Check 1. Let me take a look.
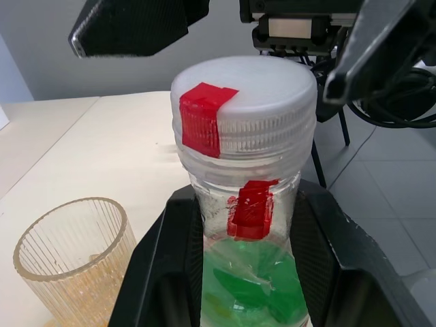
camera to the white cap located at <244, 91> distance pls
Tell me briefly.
6.1 cm.
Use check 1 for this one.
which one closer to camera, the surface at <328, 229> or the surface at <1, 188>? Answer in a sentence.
Pretty sure it's the surface at <328, 229>.
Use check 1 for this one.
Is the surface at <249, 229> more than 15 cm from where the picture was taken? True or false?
False.
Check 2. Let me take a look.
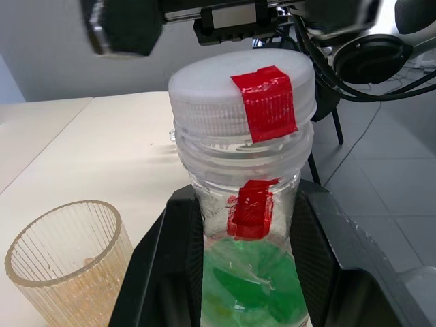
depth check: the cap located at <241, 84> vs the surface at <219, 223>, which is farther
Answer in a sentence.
The surface at <219, 223> is further.
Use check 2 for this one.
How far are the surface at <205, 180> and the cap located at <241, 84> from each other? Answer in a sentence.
They're about 2.7 cm apart.
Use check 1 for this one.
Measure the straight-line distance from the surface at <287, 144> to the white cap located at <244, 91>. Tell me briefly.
Roughly 1.5 cm.
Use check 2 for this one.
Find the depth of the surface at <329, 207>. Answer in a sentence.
It's about 6.9 cm away.
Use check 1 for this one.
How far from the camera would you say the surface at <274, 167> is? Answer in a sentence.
It's roughly 6.3 cm from the lens.
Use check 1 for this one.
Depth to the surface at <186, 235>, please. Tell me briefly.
Close to 6.5 cm.
